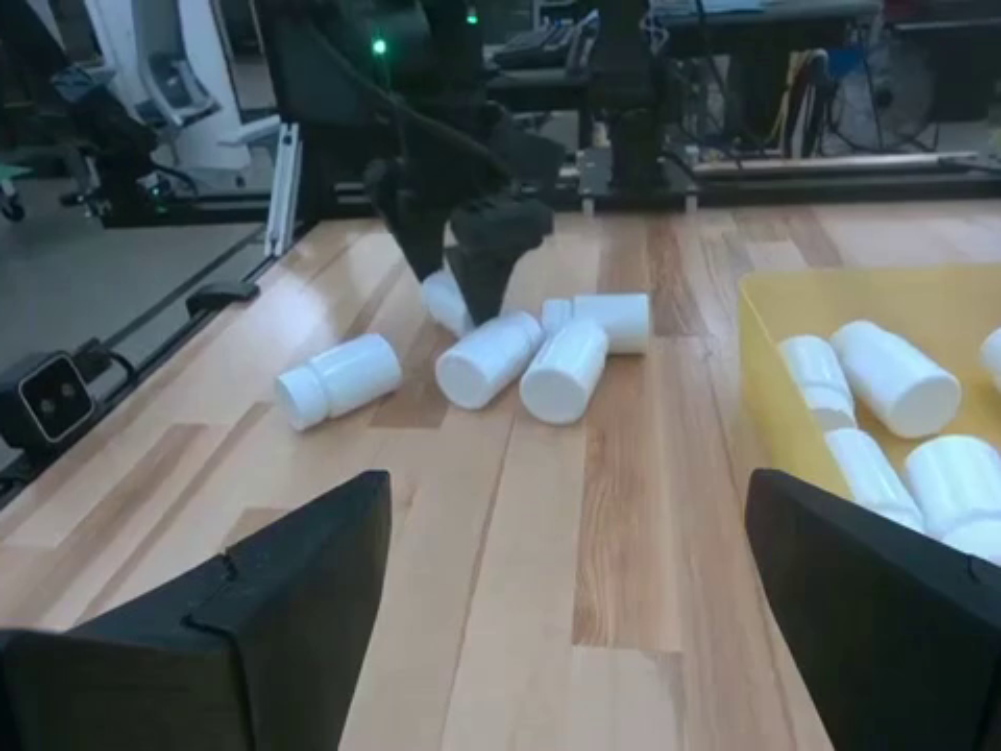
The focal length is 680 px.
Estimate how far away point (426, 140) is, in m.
0.41
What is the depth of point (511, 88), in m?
1.16
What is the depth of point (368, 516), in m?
0.09
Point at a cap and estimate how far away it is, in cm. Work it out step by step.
Location: (303, 397)
Endpoints: (290, 369), (314, 422)
Size in pixels = √((314 − 290)² + (422 − 369)²) = 58 px
True size ≈ 3.4 cm
Distance = focal length × true size ÷ size in pixels = 680 × 3.4 ÷ 58 = 39.9 cm
